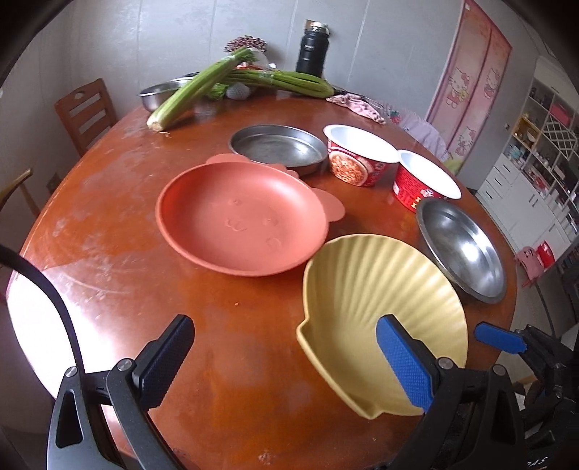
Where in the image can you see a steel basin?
(159, 92)

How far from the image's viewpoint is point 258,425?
0.108 meters

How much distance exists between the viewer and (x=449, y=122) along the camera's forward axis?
4.198 ft

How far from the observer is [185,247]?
160mm

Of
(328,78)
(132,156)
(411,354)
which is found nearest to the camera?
(411,354)

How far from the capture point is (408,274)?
0.583 ft

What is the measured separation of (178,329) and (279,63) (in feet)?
4.193

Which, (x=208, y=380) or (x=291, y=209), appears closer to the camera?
(x=208, y=380)

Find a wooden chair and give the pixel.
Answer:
(87, 112)

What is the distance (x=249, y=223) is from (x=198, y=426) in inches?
6.82

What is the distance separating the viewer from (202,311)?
0.495 ft

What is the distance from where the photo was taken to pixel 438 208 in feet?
0.717

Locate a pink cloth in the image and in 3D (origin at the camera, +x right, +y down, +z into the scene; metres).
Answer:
[358, 105], at (0.220, -0.451, 0.549)

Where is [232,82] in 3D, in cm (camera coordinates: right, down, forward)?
(-14.4, -44.7, 44.7)

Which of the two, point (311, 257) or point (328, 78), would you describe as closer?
point (311, 257)

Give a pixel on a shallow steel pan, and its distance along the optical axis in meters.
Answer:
(279, 146), 0.315 meters

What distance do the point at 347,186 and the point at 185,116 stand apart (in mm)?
390

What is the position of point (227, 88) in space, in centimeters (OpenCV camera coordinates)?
(-16.1, -43.9, 46.0)

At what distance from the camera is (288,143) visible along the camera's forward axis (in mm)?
325

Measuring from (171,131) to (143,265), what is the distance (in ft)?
1.017

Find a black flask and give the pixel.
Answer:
(313, 49)

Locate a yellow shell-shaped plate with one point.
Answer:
(376,289)

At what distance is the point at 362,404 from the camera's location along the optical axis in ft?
0.333
